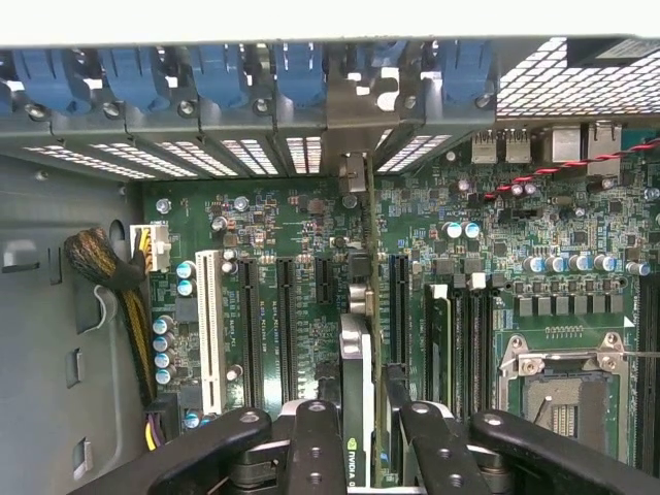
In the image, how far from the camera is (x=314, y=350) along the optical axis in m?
0.22

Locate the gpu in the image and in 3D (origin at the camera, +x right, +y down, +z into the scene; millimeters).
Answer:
[355, 381], at (10, 49, 153)

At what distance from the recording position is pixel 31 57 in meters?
0.09

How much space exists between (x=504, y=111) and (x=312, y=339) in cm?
14.8

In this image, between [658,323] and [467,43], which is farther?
[658,323]

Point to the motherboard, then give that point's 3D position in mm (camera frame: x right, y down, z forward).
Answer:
(300, 223), at (-15, -16, 220)

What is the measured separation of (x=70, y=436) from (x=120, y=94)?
0.14 m

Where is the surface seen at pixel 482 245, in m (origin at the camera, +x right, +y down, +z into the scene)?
(0.085, -0.004, 0.224)

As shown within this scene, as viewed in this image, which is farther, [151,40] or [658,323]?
[658,323]

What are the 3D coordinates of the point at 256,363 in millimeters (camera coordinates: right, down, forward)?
(-40, 61, 222)

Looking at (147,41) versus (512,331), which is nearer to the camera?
(147,41)

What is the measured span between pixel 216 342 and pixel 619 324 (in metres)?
0.23

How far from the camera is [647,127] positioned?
204 millimetres

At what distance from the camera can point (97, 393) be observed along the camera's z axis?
0.18 metres

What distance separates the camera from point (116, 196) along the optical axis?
0.20 metres

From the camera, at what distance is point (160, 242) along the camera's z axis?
201mm

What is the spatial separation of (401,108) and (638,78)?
0.307 ft

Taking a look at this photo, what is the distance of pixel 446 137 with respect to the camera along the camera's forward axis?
0.13 metres

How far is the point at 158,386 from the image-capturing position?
0.22 meters
